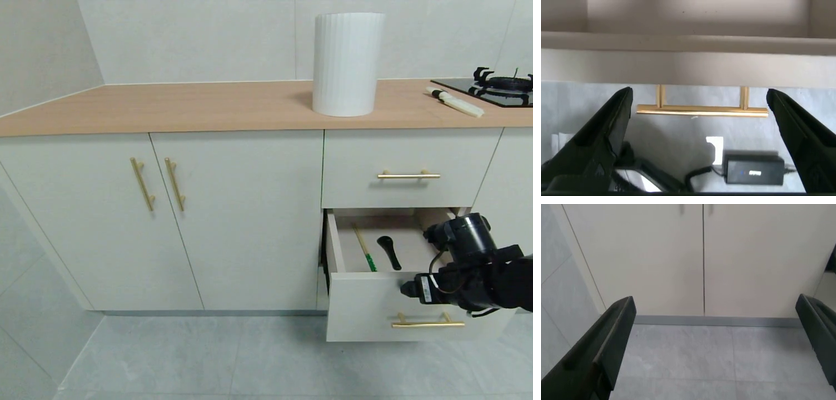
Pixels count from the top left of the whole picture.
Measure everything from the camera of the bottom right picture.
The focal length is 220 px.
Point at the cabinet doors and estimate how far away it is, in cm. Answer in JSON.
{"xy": [699, 249], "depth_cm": 63.0}
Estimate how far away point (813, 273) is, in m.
0.667
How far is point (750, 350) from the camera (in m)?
0.828
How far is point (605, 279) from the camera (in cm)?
71.3
